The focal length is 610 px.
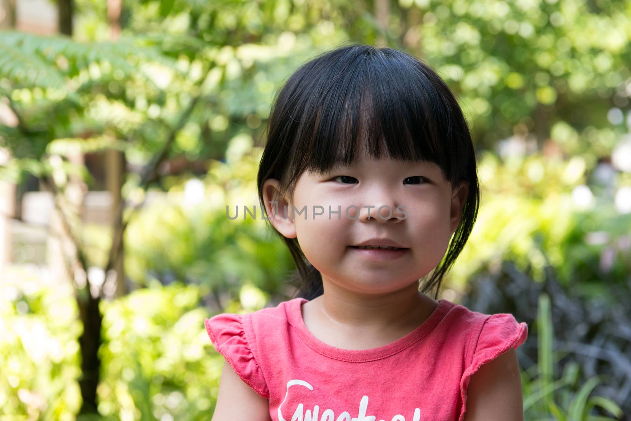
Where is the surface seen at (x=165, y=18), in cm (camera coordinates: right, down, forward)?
(-74, -95, 301)

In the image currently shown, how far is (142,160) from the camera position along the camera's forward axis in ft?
21.2

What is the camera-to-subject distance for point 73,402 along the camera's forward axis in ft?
9.90

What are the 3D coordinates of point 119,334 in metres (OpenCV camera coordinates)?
(-1.22, 0.77, 3.78)

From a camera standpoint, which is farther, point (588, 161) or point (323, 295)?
point (588, 161)

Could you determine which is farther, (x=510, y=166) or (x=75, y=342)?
(x=510, y=166)

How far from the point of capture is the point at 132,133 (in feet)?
11.1

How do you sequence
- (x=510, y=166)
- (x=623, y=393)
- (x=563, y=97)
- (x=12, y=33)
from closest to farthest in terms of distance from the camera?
(x=12, y=33)
(x=623, y=393)
(x=510, y=166)
(x=563, y=97)

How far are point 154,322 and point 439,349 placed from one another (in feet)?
11.4

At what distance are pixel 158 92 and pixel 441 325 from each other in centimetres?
249

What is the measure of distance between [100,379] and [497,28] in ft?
19.5

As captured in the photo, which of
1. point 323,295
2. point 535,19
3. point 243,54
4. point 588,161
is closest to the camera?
point 323,295

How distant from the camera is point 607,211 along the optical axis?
7500 millimetres

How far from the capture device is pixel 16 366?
3.13m

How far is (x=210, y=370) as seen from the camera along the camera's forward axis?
11.6ft

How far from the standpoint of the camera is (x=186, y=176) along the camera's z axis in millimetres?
9836

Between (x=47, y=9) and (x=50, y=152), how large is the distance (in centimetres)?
823

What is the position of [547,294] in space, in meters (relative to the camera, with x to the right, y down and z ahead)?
(1.41, 0.51, 3.69)

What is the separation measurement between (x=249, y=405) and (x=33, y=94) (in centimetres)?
203

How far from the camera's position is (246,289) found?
4.88 metres

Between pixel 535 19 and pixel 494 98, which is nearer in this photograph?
pixel 535 19

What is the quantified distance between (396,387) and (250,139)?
31.1 ft

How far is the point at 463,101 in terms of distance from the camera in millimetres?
1444
